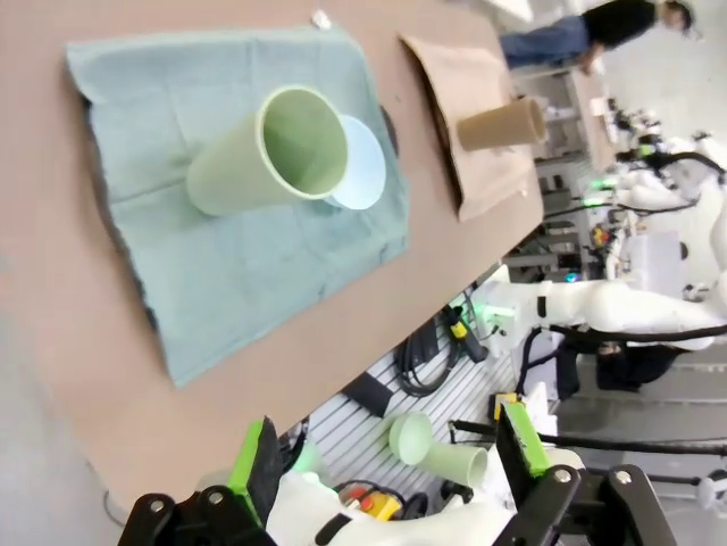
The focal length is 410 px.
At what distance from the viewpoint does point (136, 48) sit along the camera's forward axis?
0.313 metres

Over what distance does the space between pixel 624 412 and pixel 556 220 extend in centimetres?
196.0

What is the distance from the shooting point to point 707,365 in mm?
2651

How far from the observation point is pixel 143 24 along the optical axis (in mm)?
335

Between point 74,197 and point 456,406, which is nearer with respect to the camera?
point 74,197

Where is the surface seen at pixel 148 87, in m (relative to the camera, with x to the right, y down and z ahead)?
(-0.212, -0.189, 0.338)

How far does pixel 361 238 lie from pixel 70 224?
352mm

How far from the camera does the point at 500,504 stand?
1033 mm

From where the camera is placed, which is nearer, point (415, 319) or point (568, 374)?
point (415, 319)

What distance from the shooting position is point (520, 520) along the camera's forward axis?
7.4 cm

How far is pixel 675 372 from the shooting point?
2861 millimetres

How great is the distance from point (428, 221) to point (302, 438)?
41.1cm

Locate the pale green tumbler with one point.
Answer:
[267, 148]

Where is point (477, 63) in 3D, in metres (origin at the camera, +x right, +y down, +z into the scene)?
(0.262, -0.495, 0.835)

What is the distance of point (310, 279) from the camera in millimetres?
473

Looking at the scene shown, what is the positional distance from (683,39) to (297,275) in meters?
4.762

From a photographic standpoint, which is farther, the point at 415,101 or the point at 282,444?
the point at 415,101

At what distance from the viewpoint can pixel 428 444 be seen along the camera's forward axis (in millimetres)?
826
